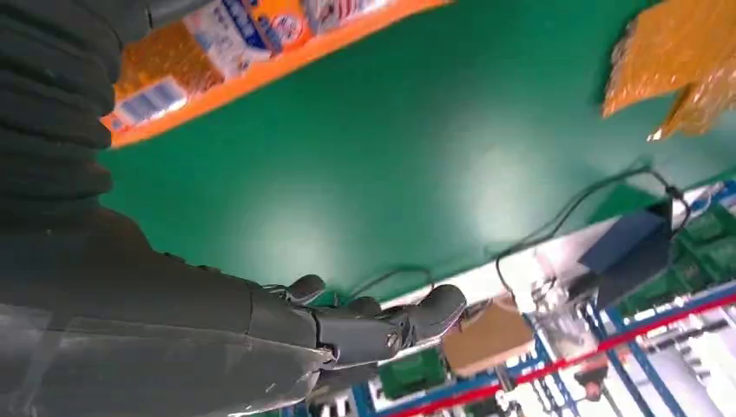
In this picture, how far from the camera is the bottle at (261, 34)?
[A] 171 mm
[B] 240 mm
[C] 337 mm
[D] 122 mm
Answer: A
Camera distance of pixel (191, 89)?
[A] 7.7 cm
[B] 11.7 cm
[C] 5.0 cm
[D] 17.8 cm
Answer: D
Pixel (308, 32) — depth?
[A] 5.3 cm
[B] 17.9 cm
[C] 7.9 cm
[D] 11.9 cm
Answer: B
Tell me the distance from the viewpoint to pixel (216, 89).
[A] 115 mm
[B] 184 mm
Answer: B
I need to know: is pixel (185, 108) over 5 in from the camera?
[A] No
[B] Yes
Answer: B
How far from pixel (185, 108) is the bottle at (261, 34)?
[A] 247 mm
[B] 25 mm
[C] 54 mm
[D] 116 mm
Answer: C
